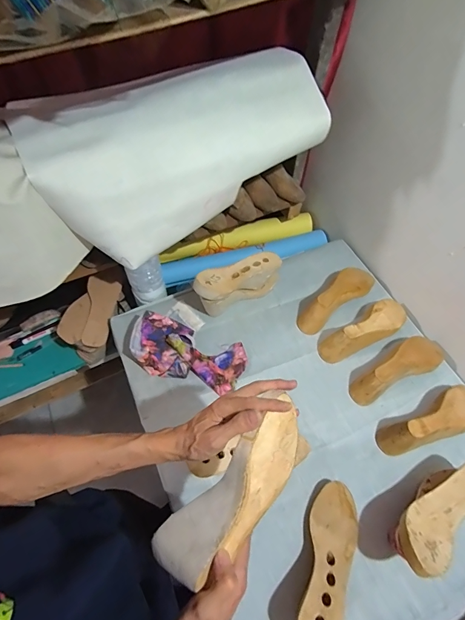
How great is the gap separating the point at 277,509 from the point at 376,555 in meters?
0.190

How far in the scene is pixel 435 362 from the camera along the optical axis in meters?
0.781

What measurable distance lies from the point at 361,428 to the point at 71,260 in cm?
69.8

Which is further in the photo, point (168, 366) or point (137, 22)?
point (168, 366)

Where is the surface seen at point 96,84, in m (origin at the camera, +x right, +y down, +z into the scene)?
(-0.301, -0.500, 0.774)

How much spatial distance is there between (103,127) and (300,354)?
621 millimetres

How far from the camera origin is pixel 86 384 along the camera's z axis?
137.0 centimetres

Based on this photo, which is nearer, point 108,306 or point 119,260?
point 119,260

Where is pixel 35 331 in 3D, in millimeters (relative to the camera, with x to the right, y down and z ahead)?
(-561, 61, 994)

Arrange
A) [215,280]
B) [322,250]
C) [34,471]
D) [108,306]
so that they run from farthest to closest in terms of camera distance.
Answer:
[322,250] → [108,306] → [215,280] → [34,471]

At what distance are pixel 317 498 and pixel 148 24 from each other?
2.754 feet

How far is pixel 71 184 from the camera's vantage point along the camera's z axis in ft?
2.014

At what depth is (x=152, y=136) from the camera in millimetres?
634

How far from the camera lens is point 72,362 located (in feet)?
3.144

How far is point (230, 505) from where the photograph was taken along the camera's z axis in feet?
1.298

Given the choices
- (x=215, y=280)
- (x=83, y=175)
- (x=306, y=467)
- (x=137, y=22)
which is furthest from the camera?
(x=215, y=280)

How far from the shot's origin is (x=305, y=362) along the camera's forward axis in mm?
821

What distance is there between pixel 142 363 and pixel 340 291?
19.66 inches

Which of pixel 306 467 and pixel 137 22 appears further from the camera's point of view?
pixel 306 467

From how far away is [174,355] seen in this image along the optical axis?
764 mm

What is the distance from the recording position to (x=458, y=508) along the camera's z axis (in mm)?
591

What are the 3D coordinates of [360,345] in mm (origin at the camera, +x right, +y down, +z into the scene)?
(296, 82, 807)

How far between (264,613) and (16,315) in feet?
3.080
